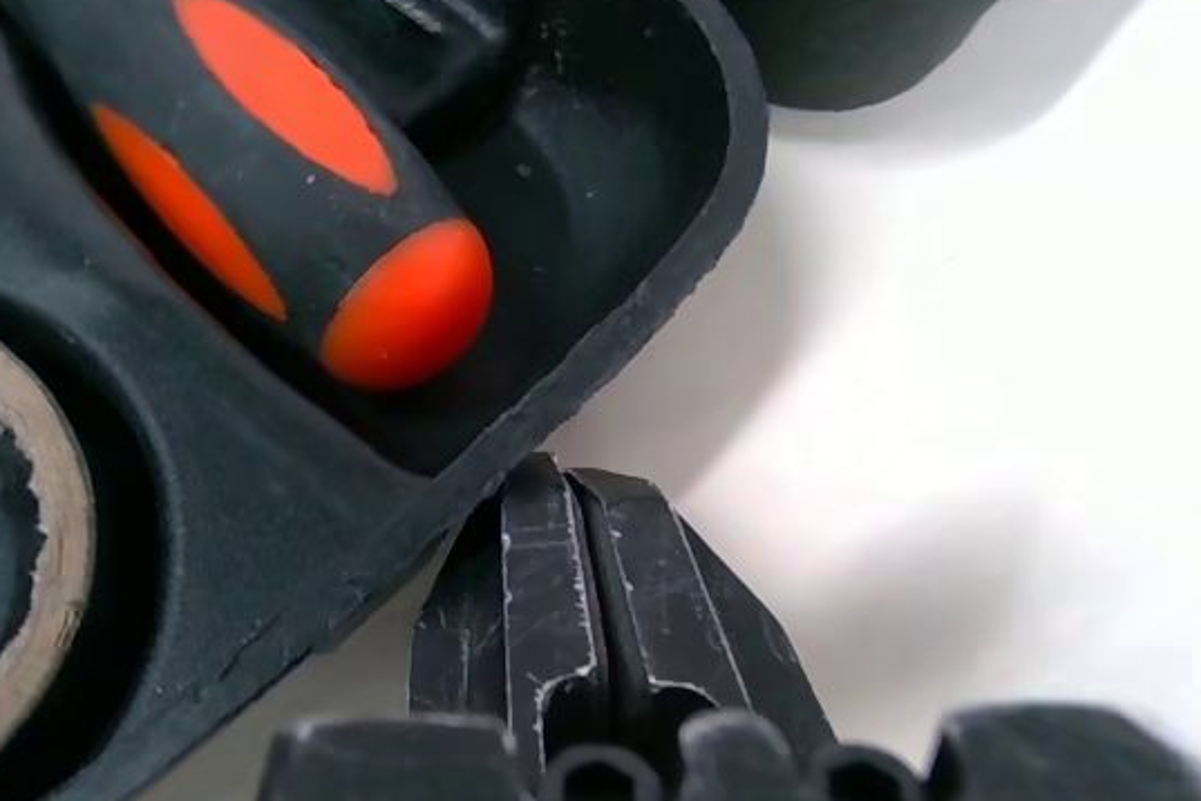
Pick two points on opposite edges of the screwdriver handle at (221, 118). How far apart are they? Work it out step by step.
Actual span ≈ 2.5 cm
Endpoints: (141, 195), (302, 42)
Span in pixels = √((302 − 141)² + (195 − 42)²) = 222 px
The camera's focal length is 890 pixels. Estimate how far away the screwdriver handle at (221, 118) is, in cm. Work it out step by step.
Depth = focal length × actual span ÷ span in pixels = 890 × 2.5 ÷ 222 = 10.0 cm
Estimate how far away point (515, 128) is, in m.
0.128
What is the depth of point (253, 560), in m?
0.085
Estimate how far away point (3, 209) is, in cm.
9.8
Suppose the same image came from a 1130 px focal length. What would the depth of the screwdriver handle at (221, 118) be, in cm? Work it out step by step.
Depth = focal length × actual span ÷ span in pixels = 1130 × 2.5 ÷ 222 = 12.7 cm
